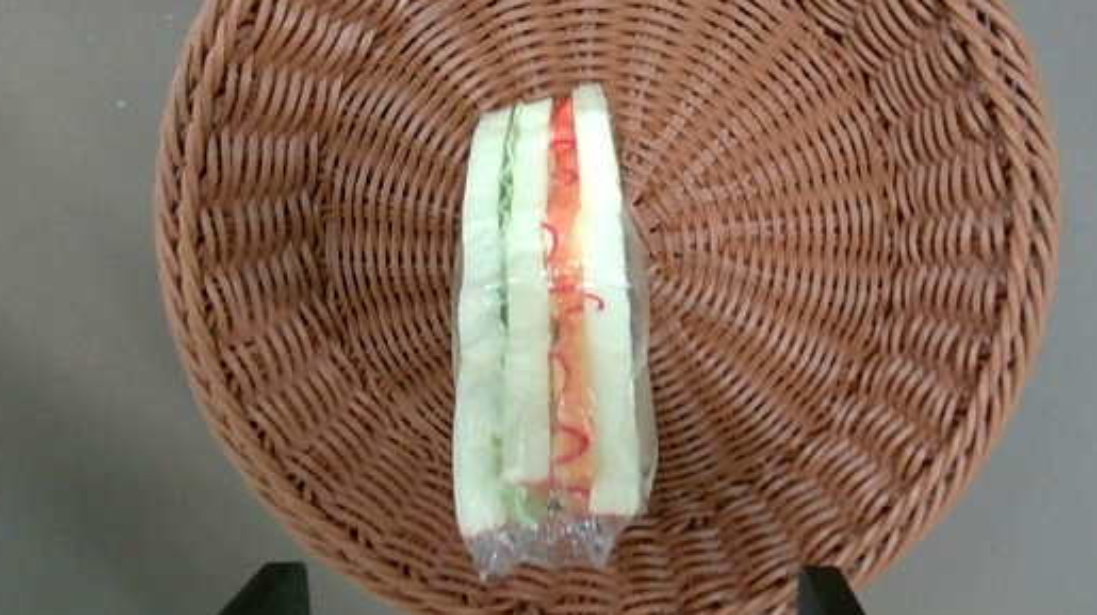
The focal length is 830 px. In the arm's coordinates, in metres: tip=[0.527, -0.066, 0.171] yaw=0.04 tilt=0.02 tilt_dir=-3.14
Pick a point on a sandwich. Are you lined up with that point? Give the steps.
Sandwich: pixel (548, 345)
Spot straight below the gripper: (575, 491)
Gap right in the image ~ -0.009 m
Gap up in the image ~ 0.032 m
Image right, in the arm's axes = (cos(yaw), sin(yaw)) = (cos(0.04), sin(0.04)) = (0.999, 0.040)
Image up, in the arm's axes = (-sin(yaw), cos(yaw)) = (-0.040, 0.999)
Move = gap right * image right + gap up * image up = -0.009 * (0.999, 0.040) + 0.032 * (-0.040, 0.999) = (-0.010, 0.032) m
Target = tip + move = (0.527, -0.066) + (-0.010, 0.032) = (0.517, -0.034) m
Length of the move = sqrt((-0.010)**2 + 0.032**2) = 0.034 m
Lined up (within 0.02 m)? 0.034 >= 0.02, so no
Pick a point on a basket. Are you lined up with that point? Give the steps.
Basket: pixel (850, 111)
Spot straight below the gripper: (575, 491)
Gap right in the image ~ 0.093 m
Gap up in the image ~ 0.099 m
Image right, in the arm's axes = (cos(yaw), sin(yaw)) = (cos(0.04), sin(0.04)) = (0.999, 0.040)
Image up, in the arm's axes = (-sin(yaw), cos(yaw)) = (-0.040, 0.999)
Move = gap right * image right + gap up * image up = 0.093 * (0.999, 0.040) + 0.099 * (-0.040, 0.999) = (0.089, 0.103) m
Target = tip + move = (0.527, -0.066) + (0.089, 0.103) = (0.616, 0.037) m
Length of the move = sqrt(0.089**2 + 0.103**2) = 0.136 m
Lined up (within 0.02 m)? 0.136 >= 0.02, so no
